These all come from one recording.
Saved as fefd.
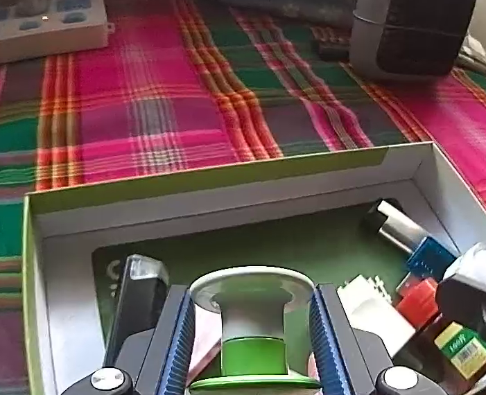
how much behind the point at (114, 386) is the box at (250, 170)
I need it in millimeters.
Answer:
145 millimetres.
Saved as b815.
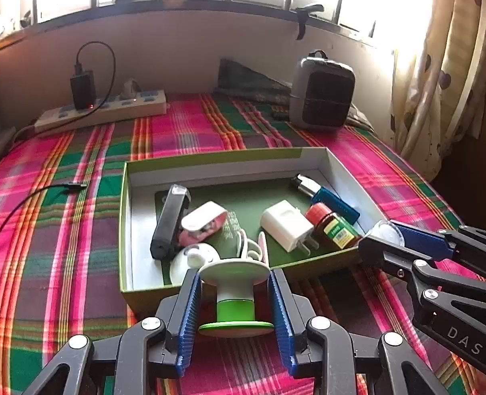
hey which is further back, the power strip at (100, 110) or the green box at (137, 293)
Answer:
The power strip.
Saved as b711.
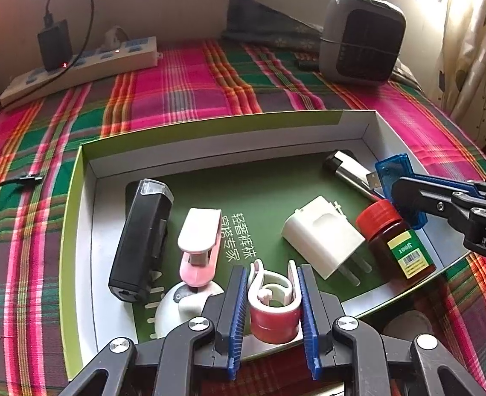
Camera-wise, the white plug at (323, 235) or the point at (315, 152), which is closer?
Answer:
The white plug at (323, 235).
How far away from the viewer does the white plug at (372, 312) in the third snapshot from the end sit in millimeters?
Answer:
185 millimetres.
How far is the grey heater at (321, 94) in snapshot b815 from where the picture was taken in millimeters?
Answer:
379 millimetres.
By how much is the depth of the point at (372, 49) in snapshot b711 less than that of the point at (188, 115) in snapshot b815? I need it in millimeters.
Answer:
142 millimetres.
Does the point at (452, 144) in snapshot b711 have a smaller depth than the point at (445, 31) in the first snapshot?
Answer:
Yes.
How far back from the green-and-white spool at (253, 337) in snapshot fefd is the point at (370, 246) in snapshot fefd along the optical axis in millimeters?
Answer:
133 millimetres.
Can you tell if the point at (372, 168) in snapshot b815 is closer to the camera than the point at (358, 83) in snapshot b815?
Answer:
Yes.
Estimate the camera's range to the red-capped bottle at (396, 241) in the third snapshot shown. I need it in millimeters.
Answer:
129 millimetres.
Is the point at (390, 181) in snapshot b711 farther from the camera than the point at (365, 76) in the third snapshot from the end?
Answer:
No.
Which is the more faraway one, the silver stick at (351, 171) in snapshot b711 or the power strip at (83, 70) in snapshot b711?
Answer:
The power strip.
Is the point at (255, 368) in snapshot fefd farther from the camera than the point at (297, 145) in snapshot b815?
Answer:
No.
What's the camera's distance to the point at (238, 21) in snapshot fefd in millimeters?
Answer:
424 millimetres.
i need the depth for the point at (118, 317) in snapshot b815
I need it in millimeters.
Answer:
148 millimetres.
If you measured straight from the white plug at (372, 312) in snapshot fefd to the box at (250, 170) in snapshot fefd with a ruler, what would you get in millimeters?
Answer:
94 millimetres.
